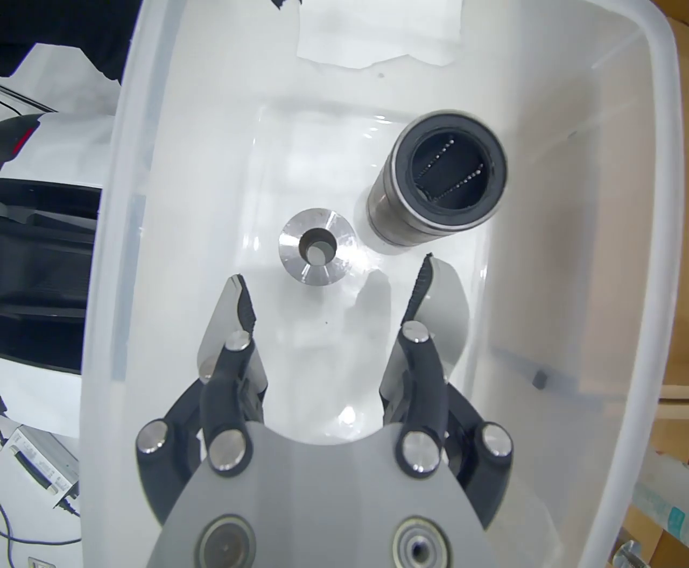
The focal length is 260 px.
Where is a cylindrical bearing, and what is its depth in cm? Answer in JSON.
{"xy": [441, 180], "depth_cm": 13.4}
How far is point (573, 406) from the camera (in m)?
0.10
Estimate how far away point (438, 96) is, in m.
0.17
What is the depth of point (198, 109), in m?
0.17
